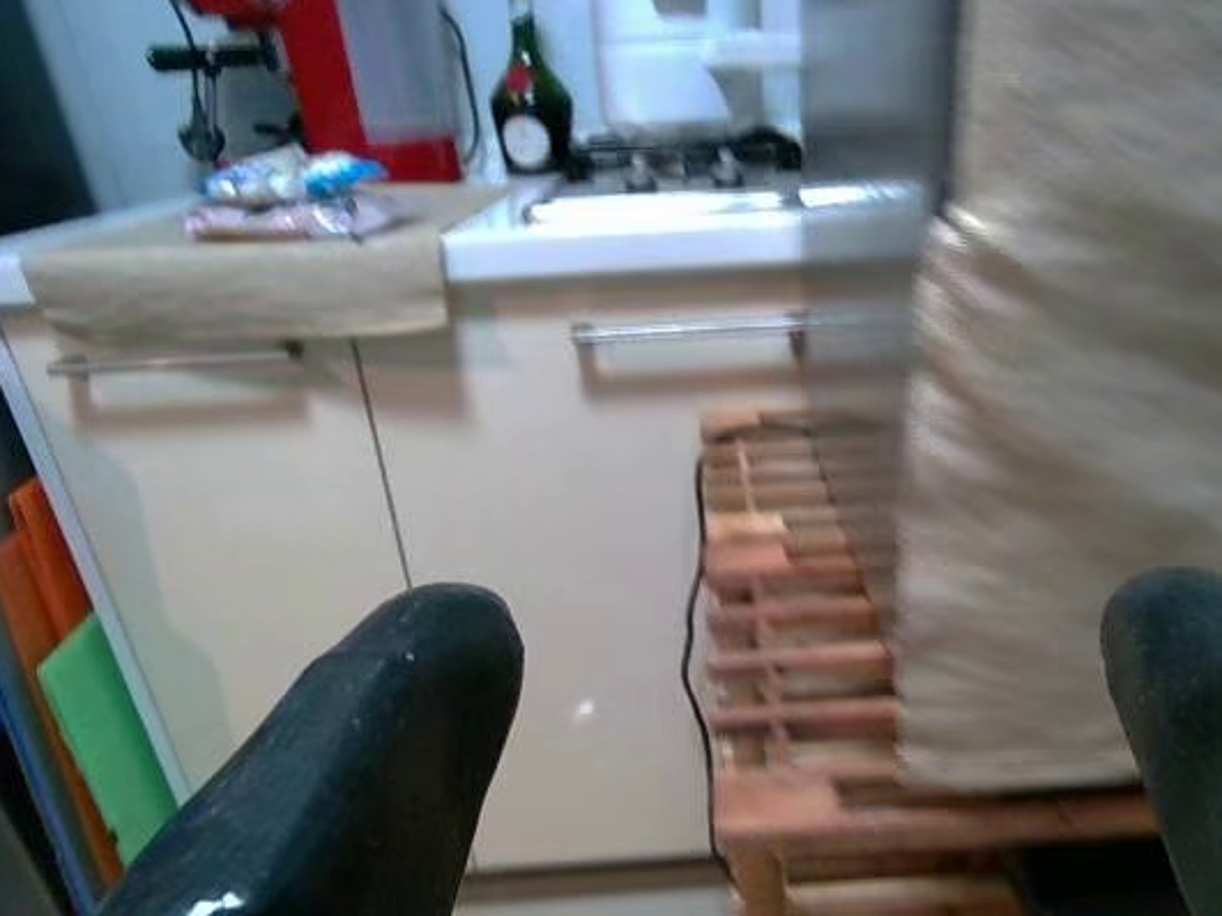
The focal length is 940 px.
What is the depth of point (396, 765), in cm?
7.1
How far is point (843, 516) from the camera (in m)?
0.59
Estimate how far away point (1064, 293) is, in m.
0.30
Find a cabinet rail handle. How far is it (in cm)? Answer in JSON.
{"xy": [291, 355], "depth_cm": 77.6}
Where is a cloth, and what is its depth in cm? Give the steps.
Pixel: (136, 286)
Edges: (38, 299), (441, 254)
Apparent size = sqrt((441 - 38)**2 + (299 - 254)**2) = 406 px
Real size ~ 32.9 cm
Depth = focal length * real size / apparent size = 940 * 32.9 / 406 = 76.2 cm
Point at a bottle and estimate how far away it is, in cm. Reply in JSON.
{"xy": [530, 97], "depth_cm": 106.5}
